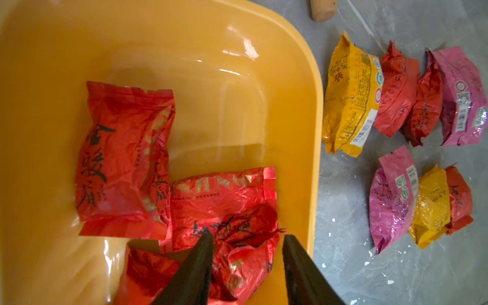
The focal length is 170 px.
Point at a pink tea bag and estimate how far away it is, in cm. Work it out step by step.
Pixel: (394, 192)
Endpoints: (386, 247), (400, 147)
Size in pixels = √((400 - 386)² + (247 - 147)²) = 101 px
Physical size ≈ 12.3 cm
Depth = focal length × physical size / size in pixels = 170 × 12.3 / 101 = 20.7 cm
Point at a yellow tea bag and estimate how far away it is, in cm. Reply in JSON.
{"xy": [356, 79], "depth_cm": 16.2}
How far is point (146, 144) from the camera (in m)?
0.106
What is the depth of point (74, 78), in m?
0.102
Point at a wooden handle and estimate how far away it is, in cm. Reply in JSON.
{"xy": [321, 15], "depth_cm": 17.2}
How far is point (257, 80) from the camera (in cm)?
16.1
